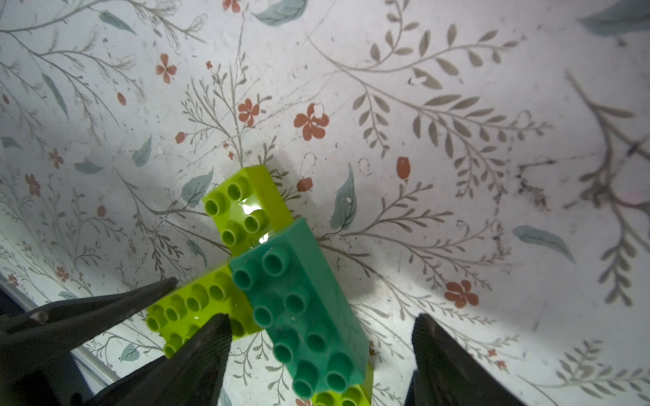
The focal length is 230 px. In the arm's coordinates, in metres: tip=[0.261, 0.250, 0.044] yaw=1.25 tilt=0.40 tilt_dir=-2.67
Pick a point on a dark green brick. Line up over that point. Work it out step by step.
Dark green brick: at (302, 309)
Spot straight below the gripper: (323, 328)
Error right in the image ≈ -0.005 m
Error up in the image ≈ 0.013 m
Image right, in the arm's axes = (cos(yaw), sin(yaw)) = (cos(1.25), sin(1.25)) = (0.315, 0.949)
Image up, in the arm's axes = (-sin(yaw), cos(yaw)) = (-0.949, 0.315)
Move = error right × image right + error up × image up = -0.005 × (0.315, 0.949) + 0.013 × (-0.949, 0.315) = (-0.014, -0.001) m
New position = tip + move = (0.261, 0.250) + (-0.014, -0.001) = (0.247, 0.249) m
Distance to move = √((-0.014)² + (-0.001)²) = 0.014 m
Lined up before the move (within 0.02 m)? 0.014 < 0.02, so yes
